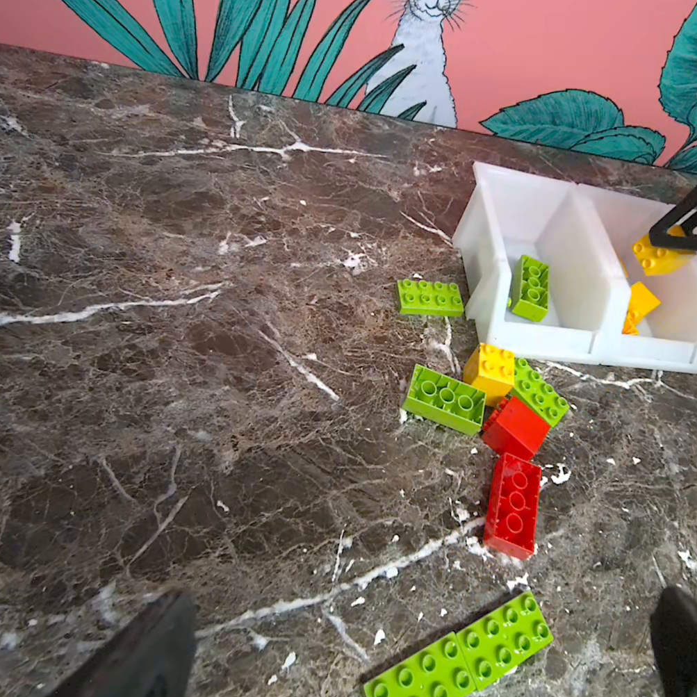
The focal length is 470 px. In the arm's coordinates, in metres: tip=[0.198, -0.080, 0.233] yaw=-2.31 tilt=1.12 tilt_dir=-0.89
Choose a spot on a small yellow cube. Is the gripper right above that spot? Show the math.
Small yellow cube: pixel (489, 370)
Spot straight below the gripper: (293, 680)
Offset right in the image ≈ 0.125 m
Offset up in the image ≈ 0.195 m
Image right, in the arm's axes = (cos(yaw), sin(yaw)) = (cos(-2.31), sin(-2.31)) = (-0.674, -0.739)
Image up, in the arm's axes = (-sin(yaw), cos(yaw)) = (0.739, -0.674)
Move = offset right × image right + offset up × image up = 0.125 × (-0.674, -0.739) + 0.195 × (0.739, -0.674) = (0.060, -0.224) m
New position = tip + move = (0.198, -0.080) + (0.060, -0.224) = (0.258, -0.304) m
Distance to move = √(0.060² + (-0.224)²) = 0.232 m
Lined up (within 0.02 m)? 0.232 ≥ 0.02, so no
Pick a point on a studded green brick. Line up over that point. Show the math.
Studded green brick: pixel (540, 390)
Spot straight below the gripper: (293, 680)
Offset right in the image ≈ 0.188 m
Offset up in the image ≈ 0.203 m
Image right, in the arm's axes = (cos(yaw), sin(yaw)) = (cos(-2.31), sin(-2.31)) = (-0.674, -0.739)
Image up, in the arm's axes = (-sin(yaw), cos(yaw)) = (0.739, -0.674)
Move = offset right × image right + offset up × image up = 0.188 × (-0.674, -0.739) + 0.203 × (0.739, -0.674) = (0.023, -0.276) m
New position = tip + move = (0.198, -0.080) + (0.023, -0.276) = (0.221, -0.356) m
Distance to move = √(0.023² + (-0.276)²) = 0.277 m
Lined up already (within 0.02 m)? 0.277 ≥ 0.02, so no
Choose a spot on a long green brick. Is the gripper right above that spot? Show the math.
Long green brick: pixel (458, 665)
Spot straight below the gripper: (293, 680)
Offset right in the image ≈ 0.099 m
Offset up in the image ≈ 0.007 m
Image right, in the arm's axes = (cos(yaw), sin(yaw)) = (cos(-2.31), sin(-2.31)) = (-0.674, -0.739)
Image up, in the arm's axes = (-sin(yaw), cos(yaw)) = (0.739, -0.674)
Move = offset right × image right + offset up × image up = 0.099 × (-0.674, -0.739) + 0.007 × (0.739, -0.674) = (-0.062, -0.078) m
New position = tip + move = (0.198, -0.080) + (-0.062, -0.078) = (0.136, -0.158) m
Distance to move = √((-0.062)² + (-0.078)²) = 0.100 m
Lined up (within 0.02 m)? 0.100 ≥ 0.02, so no
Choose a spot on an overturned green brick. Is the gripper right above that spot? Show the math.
Overturned green brick: pixel (446, 399)
Spot straight below the gripper: (293, 680)
Offset right in the image ≈ 0.096 m
Offset up in the image ≈ 0.180 m
Image right, in the arm's axes = (cos(yaw), sin(yaw)) = (cos(-2.31), sin(-2.31)) = (-0.674, -0.739)
Image up, in the arm's axes = (-sin(yaw), cos(yaw)) = (0.739, -0.674)
Move = offset right × image right + offset up × image up = 0.096 × (-0.674, -0.739) + 0.180 × (0.739, -0.674) = (0.068, -0.192) m
New position = tip + move = (0.198, -0.080) + (0.068, -0.192) = (0.266, -0.272) m
Distance to move = √(0.068² + (-0.192)²) = 0.204 m
Lined up (within 0.02 m)? 0.204 ≥ 0.02, so no
